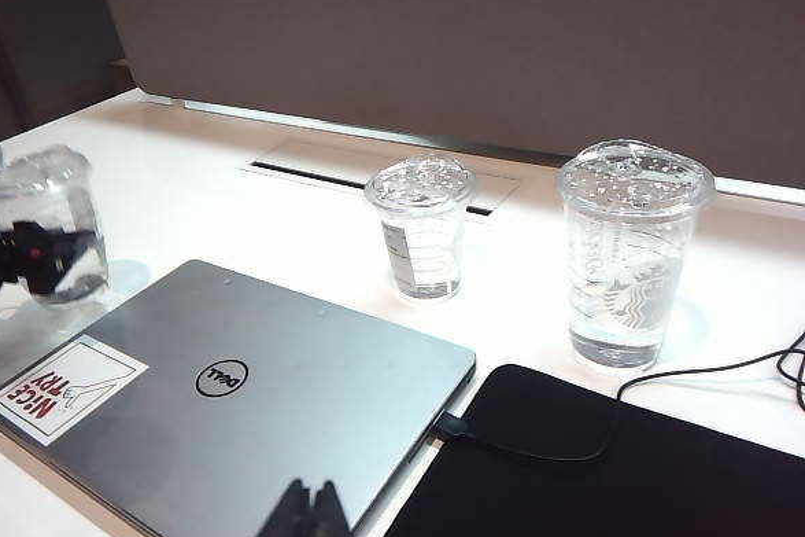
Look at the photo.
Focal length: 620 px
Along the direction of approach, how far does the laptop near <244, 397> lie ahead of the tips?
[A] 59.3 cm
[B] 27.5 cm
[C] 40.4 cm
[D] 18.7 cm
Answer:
B
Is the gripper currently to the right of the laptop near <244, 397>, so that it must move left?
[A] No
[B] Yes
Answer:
B
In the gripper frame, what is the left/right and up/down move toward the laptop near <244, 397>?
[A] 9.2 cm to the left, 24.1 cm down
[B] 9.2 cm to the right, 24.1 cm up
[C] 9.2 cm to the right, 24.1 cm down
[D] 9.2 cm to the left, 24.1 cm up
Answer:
A
